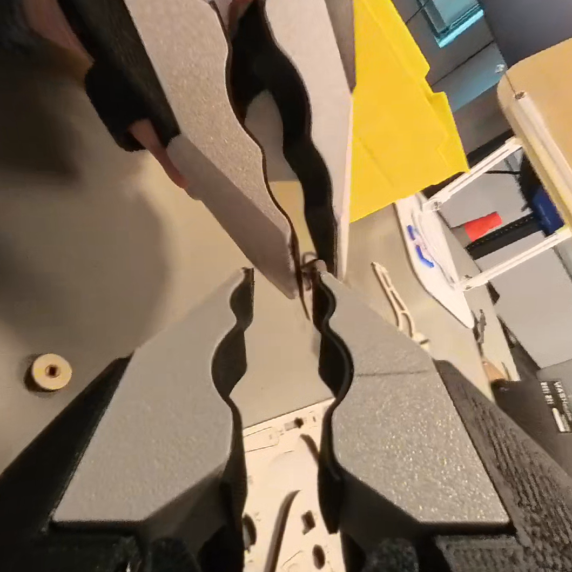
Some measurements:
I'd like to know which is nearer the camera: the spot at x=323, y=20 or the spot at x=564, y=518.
The spot at x=564, y=518.

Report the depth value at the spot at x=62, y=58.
19.8 centimeters.

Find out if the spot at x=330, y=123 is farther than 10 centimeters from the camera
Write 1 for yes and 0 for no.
1

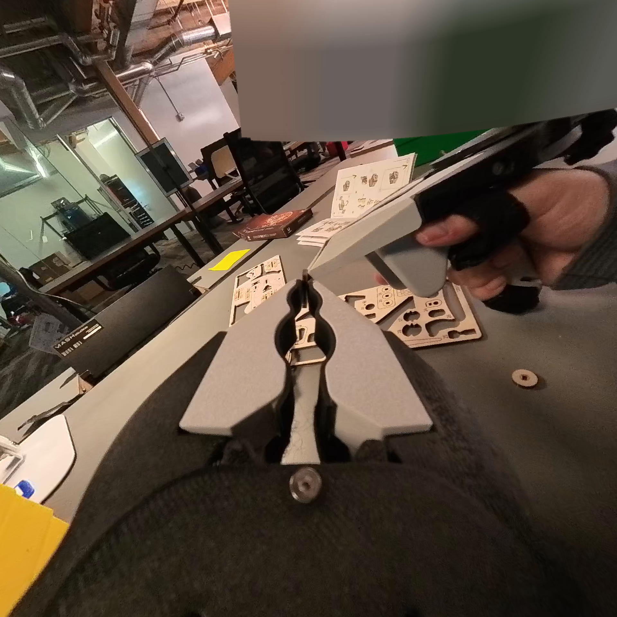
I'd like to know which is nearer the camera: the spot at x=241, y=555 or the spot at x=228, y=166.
The spot at x=241, y=555.

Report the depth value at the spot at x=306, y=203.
66.8 centimeters.

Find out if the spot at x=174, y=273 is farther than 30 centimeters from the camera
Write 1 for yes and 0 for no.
1

